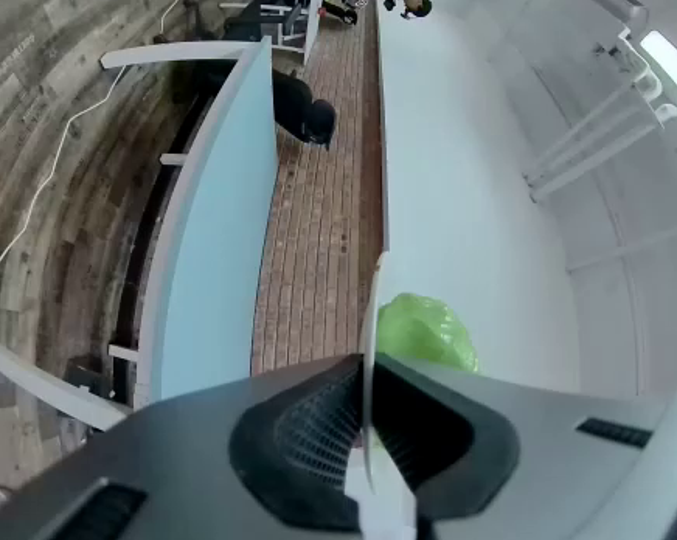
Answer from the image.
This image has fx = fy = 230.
Determine whether the cabbage at (427, 332) or pixel (340, 138) is closer to the camera.
cabbage at (427, 332)
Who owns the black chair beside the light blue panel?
The owner of the chair cannot be determined from the photo.
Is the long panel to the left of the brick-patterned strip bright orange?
No, that panel is light blue.
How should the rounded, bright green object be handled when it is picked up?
It should be grasped gently around its sides, so that its uneven surface is not crushed and it does not slip.
